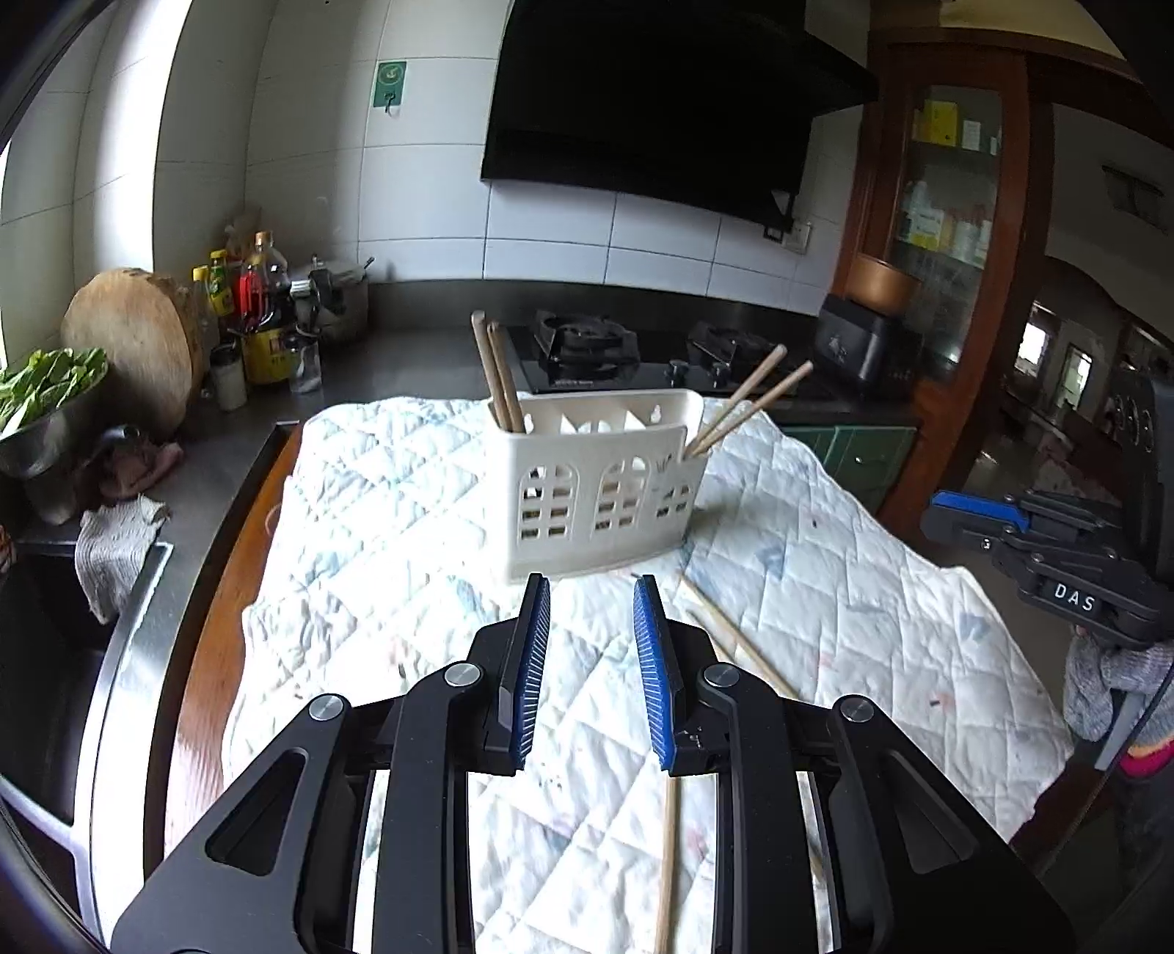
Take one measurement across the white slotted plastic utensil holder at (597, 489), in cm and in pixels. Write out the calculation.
True size ≈ 15.6 cm
Opposite edges: (594, 394), (602, 571)
Apparent size = √((602 − 594)² + (571 − 394)²) = 177 px
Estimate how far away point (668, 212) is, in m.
1.089
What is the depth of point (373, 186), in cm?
83.8
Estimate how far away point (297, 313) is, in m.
0.733
